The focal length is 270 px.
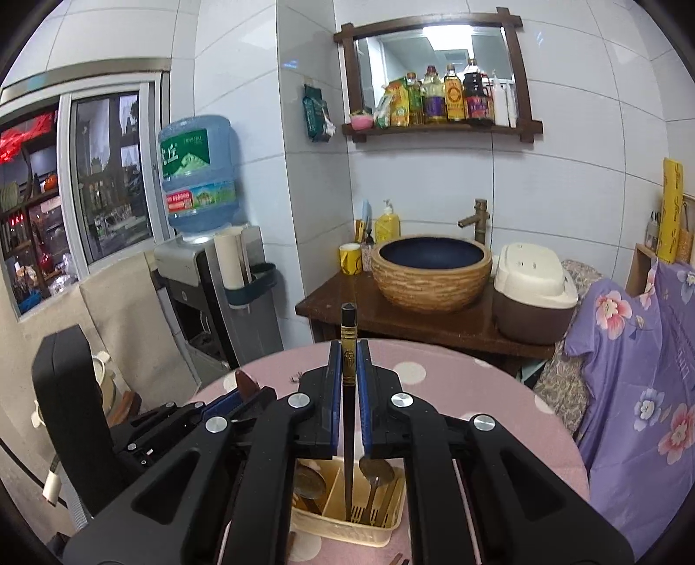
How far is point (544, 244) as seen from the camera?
818 mm

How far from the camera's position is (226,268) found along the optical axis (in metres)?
0.711

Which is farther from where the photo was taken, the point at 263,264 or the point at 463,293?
the point at 263,264

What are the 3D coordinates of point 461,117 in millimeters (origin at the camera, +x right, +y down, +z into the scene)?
(378, -544, 720)

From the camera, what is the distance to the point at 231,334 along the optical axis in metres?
0.832

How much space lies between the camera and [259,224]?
2.918ft

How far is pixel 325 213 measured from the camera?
3.167 ft

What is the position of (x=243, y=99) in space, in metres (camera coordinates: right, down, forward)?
(-0.360, -0.617, 0.707)

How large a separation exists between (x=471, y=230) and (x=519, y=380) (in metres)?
0.580

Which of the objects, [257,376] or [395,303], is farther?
[395,303]

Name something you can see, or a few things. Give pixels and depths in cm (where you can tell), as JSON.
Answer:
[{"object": "caddy", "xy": [348, 528]}, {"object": "table", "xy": [478, 391], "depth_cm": 45.2}, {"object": "black chopstick", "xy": [348, 413]}]

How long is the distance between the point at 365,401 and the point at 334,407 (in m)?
0.011

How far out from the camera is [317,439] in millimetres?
67

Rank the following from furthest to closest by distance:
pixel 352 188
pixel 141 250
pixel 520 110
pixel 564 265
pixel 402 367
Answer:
pixel 352 188 → pixel 141 250 → pixel 564 265 → pixel 520 110 → pixel 402 367

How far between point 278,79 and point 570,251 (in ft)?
3.929

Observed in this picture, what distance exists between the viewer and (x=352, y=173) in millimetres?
1075

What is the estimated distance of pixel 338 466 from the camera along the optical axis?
230 mm

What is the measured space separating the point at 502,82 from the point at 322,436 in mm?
1070
